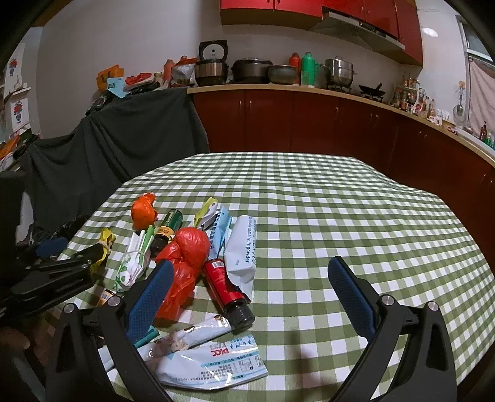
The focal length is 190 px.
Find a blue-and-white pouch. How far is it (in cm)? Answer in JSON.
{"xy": [213, 365], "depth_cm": 9.9}
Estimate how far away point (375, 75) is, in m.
1.37
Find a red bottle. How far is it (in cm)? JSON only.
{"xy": [226, 288], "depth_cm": 15.1}
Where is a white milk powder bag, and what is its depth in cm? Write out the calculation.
Pixel: (243, 247)
Edge pixels: (223, 257), (255, 257)
Apparent size = 255 - 223 = 32 px
True size ~ 3.0 cm
Distance from the camera = focal length * true size / apparent size = 190 * 3.0 / 32 = 17.8 cm
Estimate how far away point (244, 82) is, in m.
1.25
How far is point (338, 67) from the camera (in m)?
1.19
